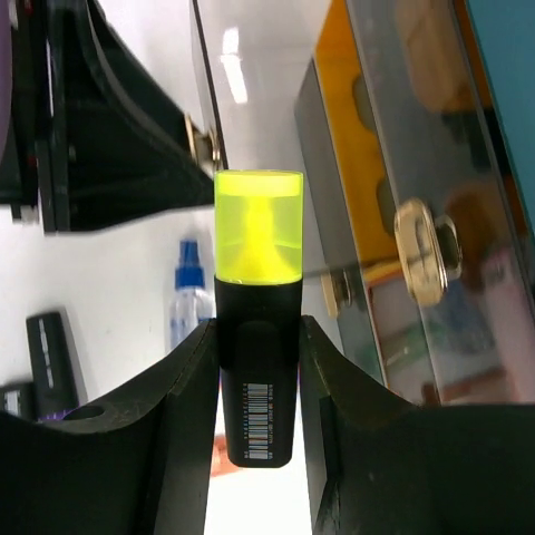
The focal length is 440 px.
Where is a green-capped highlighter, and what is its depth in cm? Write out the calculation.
Location: (258, 203)
Opposite edges: (217, 319), (299, 319)
Size in pixels = 299 - 217 = 82 px
Physical size ≈ 2.5 cm
Distance from the camera = focal length * physical size / size in pixels = 440 * 2.5 / 82 = 13.4 cm
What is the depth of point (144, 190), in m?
0.205
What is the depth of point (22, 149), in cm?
17.1
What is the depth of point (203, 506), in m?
0.098
